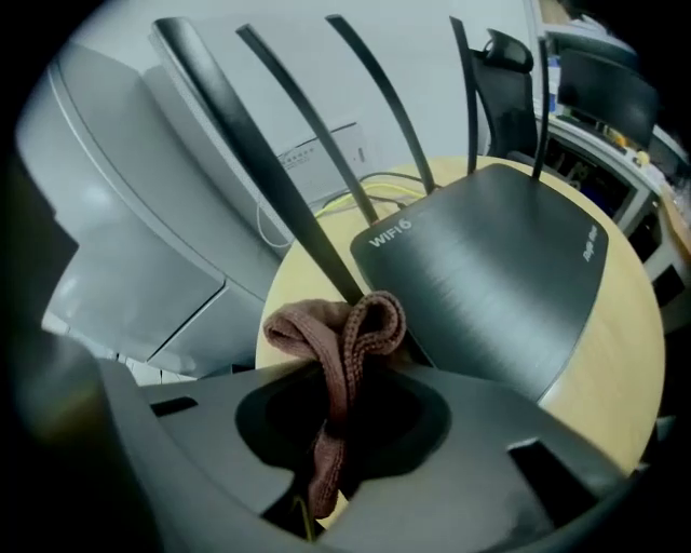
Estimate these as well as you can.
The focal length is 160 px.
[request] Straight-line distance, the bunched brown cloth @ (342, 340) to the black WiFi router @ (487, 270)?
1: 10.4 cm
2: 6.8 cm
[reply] 1
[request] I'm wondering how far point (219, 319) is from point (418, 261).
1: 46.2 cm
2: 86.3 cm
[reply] 1
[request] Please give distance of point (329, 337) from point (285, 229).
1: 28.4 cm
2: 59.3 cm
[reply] 2
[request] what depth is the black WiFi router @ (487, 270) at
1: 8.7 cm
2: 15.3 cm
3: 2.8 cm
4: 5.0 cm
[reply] 1
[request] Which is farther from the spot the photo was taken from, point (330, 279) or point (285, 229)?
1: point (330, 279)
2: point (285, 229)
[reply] 2
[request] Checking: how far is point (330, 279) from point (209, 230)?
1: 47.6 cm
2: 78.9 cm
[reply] 1
